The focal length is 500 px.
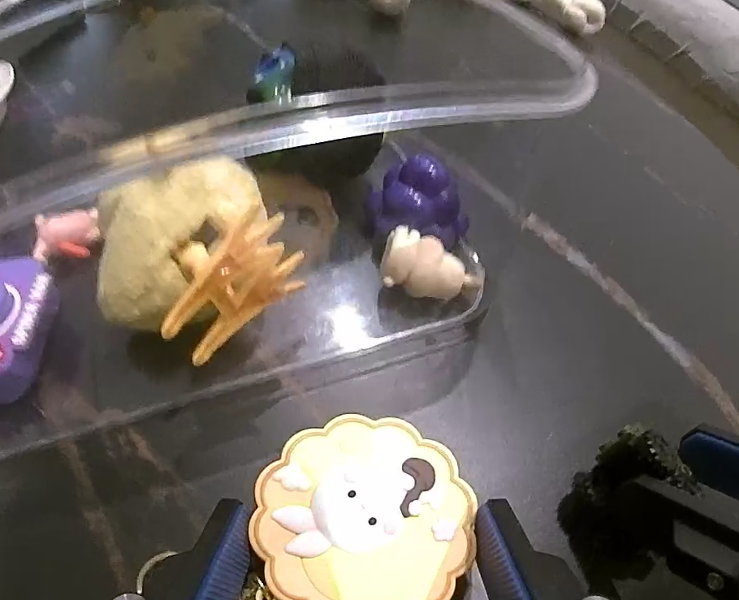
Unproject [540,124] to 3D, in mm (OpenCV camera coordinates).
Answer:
(101, -108, 277)

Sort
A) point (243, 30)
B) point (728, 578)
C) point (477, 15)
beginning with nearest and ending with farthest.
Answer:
1. point (728, 578)
2. point (477, 15)
3. point (243, 30)

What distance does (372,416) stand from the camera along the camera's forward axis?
0.506ft

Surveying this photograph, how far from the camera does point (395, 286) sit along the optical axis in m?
0.185

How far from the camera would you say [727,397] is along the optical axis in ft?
0.552

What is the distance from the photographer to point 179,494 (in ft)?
0.438

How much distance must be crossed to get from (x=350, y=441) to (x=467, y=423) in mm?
48

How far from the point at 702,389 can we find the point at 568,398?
67 mm

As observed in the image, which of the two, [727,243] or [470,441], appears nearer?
[470,441]

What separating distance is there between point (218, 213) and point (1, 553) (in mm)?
130

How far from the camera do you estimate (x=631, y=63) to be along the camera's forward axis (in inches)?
33.98

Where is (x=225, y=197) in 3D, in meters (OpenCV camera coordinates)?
(-0.042, -0.031, 0.144)

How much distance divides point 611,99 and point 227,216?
1.013 ft

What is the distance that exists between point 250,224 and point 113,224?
0.049 metres

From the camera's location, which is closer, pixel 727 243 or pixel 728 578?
pixel 728 578

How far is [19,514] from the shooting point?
122 mm

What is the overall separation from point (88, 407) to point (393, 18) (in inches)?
14.61

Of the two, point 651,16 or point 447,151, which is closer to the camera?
point 447,151

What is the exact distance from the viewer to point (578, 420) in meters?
0.158

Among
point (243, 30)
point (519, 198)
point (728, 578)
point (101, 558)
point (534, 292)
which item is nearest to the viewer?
point (728, 578)

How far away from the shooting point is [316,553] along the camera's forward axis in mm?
104

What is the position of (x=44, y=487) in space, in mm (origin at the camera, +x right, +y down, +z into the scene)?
(-106, 57, 129)

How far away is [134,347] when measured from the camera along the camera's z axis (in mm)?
162
